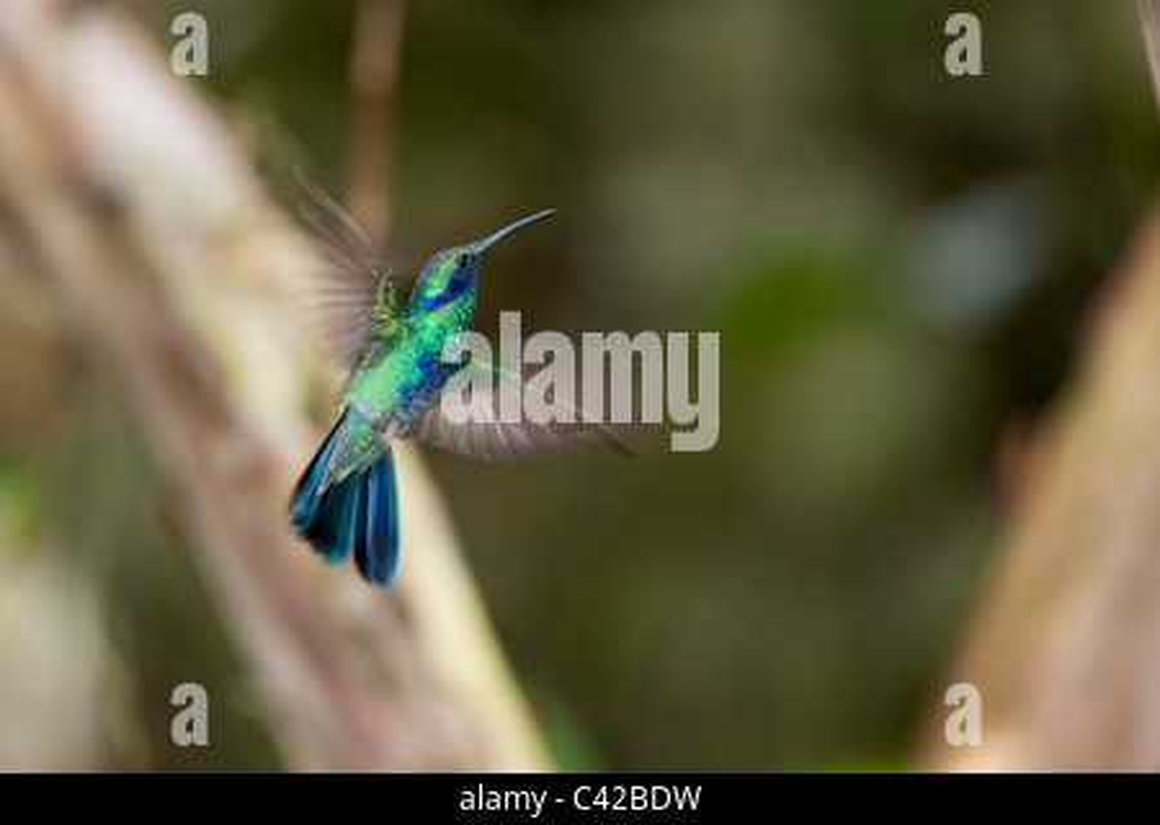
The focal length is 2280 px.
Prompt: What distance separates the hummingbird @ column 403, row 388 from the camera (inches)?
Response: 22

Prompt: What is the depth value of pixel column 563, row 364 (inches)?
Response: 22

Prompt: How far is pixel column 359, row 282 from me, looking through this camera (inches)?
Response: 23

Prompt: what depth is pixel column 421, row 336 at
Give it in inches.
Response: 23

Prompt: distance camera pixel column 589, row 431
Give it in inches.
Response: 21

